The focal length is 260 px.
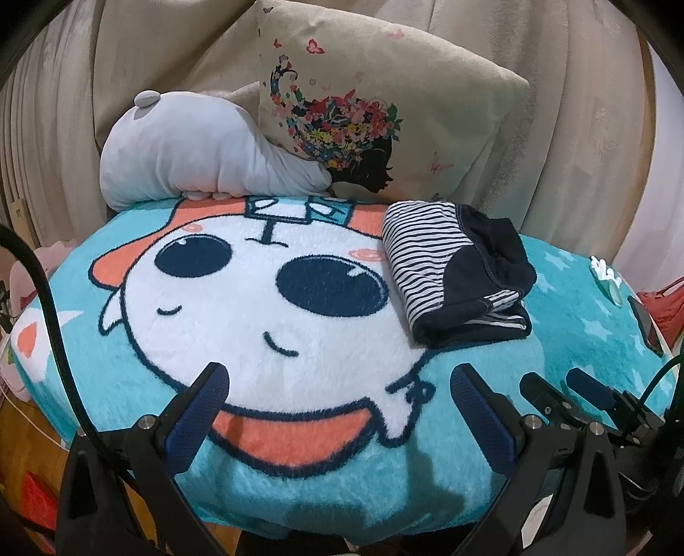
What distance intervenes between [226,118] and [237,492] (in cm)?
42.3

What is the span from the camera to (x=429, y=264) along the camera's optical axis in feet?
0.731

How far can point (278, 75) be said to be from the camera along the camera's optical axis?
257mm

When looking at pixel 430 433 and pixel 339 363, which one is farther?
pixel 339 363

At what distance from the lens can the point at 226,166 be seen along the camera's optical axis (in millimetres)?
330

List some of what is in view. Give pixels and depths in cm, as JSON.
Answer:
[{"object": "pants", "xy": [456, 270], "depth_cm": 22.3}, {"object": "grey plush toy", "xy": [201, 149], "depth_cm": 30.3}, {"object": "beige floral pillow", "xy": [384, 116], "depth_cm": 27.1}, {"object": "teal cartoon blanket", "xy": [299, 484], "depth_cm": 11.5}]

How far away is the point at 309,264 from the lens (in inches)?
10.62

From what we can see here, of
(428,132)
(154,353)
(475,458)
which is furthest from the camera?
(428,132)

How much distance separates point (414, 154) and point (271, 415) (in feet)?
1.109

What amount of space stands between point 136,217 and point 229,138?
0.209 metres

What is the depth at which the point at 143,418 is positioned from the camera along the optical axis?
6.0 cm

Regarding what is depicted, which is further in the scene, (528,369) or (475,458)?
(528,369)

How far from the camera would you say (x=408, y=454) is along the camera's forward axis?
13.2 cm

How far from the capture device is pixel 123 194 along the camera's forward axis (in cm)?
33.6

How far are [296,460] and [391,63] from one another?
0.381m

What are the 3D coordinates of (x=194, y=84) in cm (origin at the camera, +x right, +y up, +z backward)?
(-29.7, 41.0, -35.1)

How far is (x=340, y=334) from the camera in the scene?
20.3cm

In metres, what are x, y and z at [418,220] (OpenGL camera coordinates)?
(0.079, 0.067, -0.252)
